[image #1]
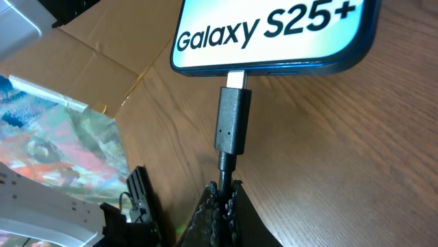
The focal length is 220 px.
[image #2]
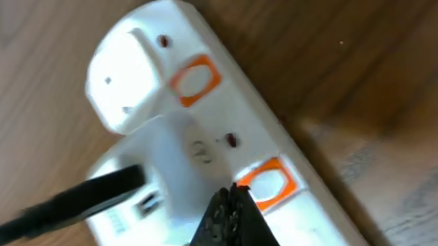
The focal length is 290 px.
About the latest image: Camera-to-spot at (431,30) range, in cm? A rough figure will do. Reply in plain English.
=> Maybe 10 cm.
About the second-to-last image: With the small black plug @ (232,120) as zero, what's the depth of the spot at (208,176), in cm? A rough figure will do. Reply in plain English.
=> The spot at (208,176) sits 39 cm further back.
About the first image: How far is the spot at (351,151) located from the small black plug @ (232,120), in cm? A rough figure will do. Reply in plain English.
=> They're about 31 cm apart.
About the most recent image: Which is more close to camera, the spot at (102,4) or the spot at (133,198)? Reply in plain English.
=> The spot at (133,198) is closer to the camera.
